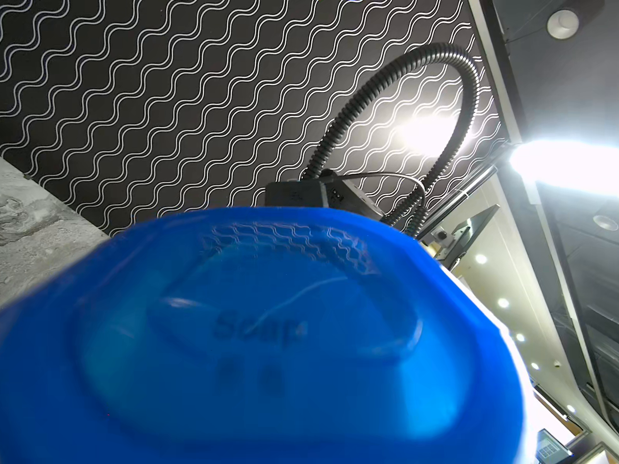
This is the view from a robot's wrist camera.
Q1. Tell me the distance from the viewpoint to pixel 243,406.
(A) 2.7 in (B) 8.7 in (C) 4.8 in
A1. (A) 2.7 in

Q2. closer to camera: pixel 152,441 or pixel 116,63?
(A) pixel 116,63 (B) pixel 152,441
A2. (B) pixel 152,441

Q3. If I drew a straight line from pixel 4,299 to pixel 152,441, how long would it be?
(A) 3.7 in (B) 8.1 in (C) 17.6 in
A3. (C) 17.6 in

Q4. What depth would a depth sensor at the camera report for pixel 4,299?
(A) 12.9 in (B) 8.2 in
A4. (A) 12.9 in

